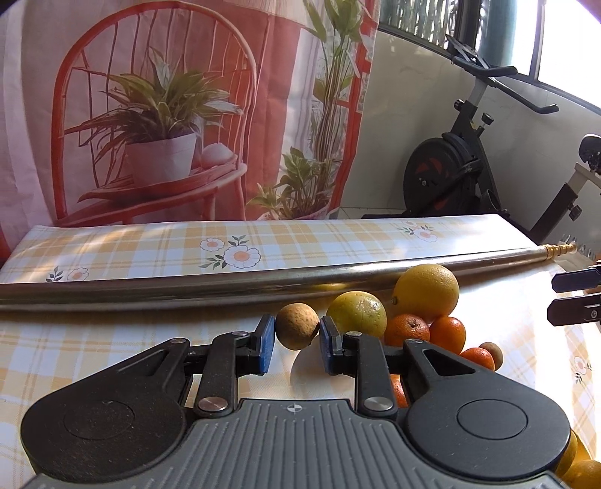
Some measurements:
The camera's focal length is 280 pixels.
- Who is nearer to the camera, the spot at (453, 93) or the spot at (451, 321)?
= spot at (451, 321)
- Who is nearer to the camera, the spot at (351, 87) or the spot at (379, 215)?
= spot at (351, 87)
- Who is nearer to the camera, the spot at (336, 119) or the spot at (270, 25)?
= spot at (270, 25)
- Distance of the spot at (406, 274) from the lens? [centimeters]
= 23.3
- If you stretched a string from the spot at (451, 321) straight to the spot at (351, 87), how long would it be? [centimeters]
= 79.9
